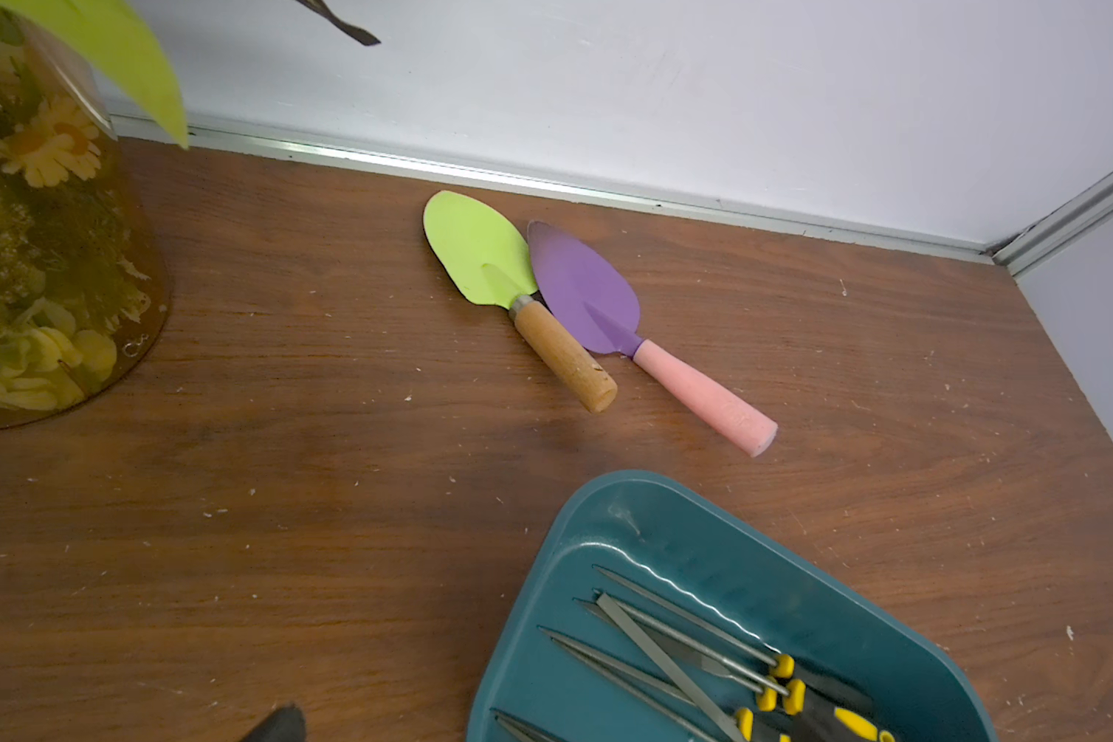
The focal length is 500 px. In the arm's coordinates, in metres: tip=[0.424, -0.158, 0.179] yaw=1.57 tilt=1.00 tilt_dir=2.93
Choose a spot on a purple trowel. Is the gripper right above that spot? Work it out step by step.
Purple trowel: at (593, 301)
Going straight down, the gripper lands at: (431, 725)
Offset right in the picture ≈ 0.087 m
Offset up in the picture ≈ 0.248 m
Picture right, in the arm's axes = (cos(yaw), sin(yaw)) = (cos(1.57), sin(1.57)) = (0.001, 1.000)
Picture up, in the arm's axes = (-sin(yaw), cos(yaw)) = (-1.000, 0.001)
Move = offset right * picture right + offset up * picture up = 0.087 * (0.001, 1.000) + 0.248 * (-1.000, 0.001) = (-0.248, 0.087) m
Goal = tip + move = (0.424, -0.158) + (-0.248, 0.087) = (0.176, -0.071) m
Length of the move = sqrt((-0.248)^2 + 0.087^2) = 0.263 m
Lined up (within 0.02 m)? 0.263 >= 0.02, so no
